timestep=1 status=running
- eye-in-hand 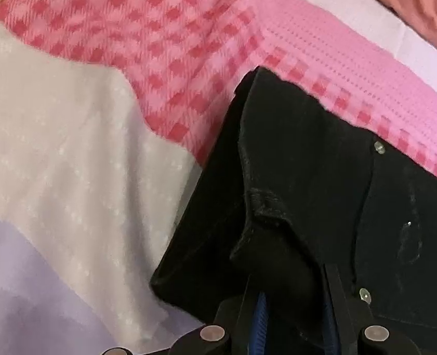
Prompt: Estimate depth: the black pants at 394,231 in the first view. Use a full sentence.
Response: The black pants at 394,231 in the first view has a depth from the camera of 0.193 metres.

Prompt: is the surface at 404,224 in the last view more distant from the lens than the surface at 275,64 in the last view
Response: nope

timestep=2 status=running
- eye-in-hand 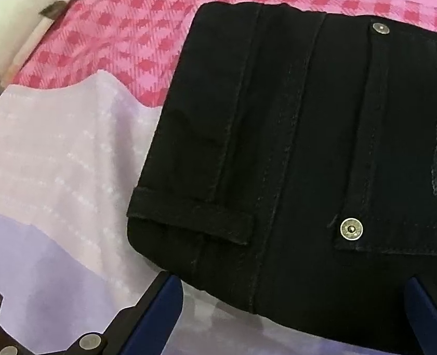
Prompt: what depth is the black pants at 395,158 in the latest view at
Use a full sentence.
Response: The estimated depth of the black pants at 395,158 in the latest view from the camera is 0.128 metres.

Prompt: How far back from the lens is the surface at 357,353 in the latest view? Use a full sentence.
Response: Looking through the camera, the surface at 357,353 in the latest view is about 0.115 metres away.

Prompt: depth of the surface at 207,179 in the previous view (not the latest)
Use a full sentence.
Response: The distance from the camera to the surface at 207,179 in the previous view (not the latest) is 0.169 metres.

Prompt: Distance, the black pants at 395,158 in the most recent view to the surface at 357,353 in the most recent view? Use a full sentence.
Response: The real-world distance between the black pants at 395,158 in the most recent view and the surface at 357,353 in the most recent view is approximately 0.091 metres.

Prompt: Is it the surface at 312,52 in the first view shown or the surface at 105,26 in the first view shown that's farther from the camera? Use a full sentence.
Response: For the surface at 312,52 in the first view shown versus the surface at 105,26 in the first view shown, the deeper object is the surface at 312,52 in the first view shown.

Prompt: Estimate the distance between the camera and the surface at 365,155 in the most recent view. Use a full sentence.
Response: The camera depth at the surface at 365,155 in the most recent view is 0.132 metres.

